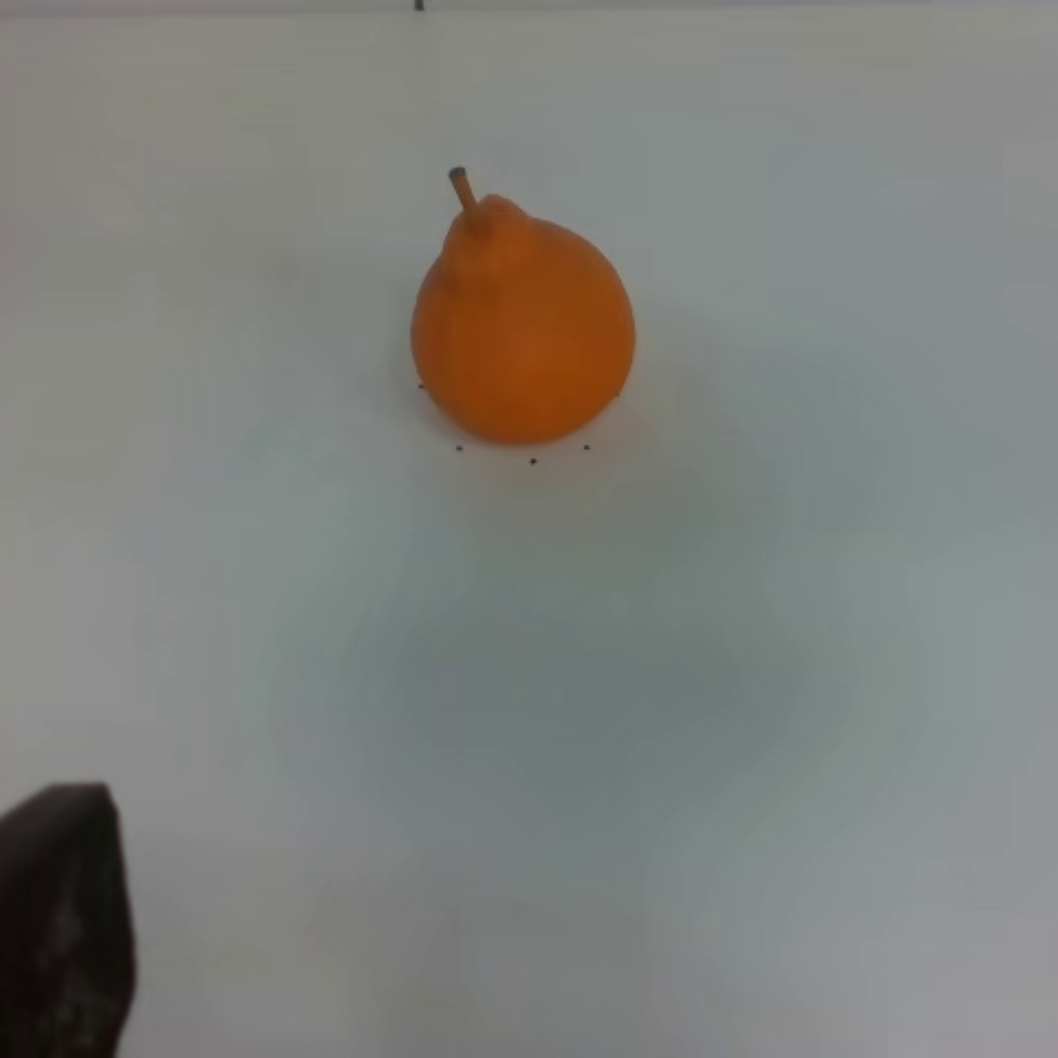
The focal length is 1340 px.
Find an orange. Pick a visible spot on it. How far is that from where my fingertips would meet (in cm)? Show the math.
Where the fingertips would meet: at (612, 865), depth ≈ 12.0 cm
Orange: at (525, 329), depth ≈ 44.0 cm
Forward = object depth − fingertip depth = 44.0 − 12.0 = 32.0 cm
Right of the fingertips ≈ -2.2 cm
Down from the fingertips ≈ -9.6 cm
Total distance = √(forward² + right² + down²) = √(32.0² + (-2.2)² + (-9.6)²) = 33.5 cm
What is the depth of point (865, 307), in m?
0.532
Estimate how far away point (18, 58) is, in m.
0.647
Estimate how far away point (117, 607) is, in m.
0.432
